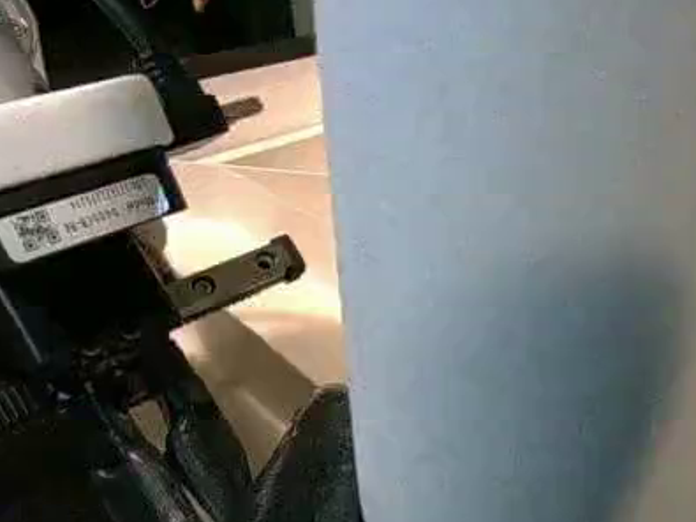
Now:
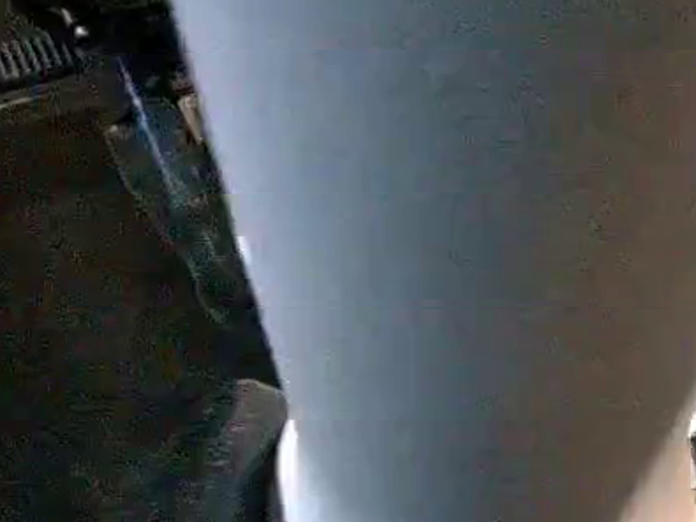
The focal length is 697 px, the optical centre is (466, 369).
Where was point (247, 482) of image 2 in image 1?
on the gripper
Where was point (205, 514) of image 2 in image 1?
on the gripper
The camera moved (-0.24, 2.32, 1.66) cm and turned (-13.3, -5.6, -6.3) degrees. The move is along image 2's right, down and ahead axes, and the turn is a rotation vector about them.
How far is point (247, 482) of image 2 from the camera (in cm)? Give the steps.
Match in image 1: it moves with the camera, so can't triangulate
Depth ≈ 7.8 cm
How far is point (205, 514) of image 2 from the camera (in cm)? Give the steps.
Match in image 1: it moves with the camera, so can't triangulate
Depth ≈ 7.0 cm
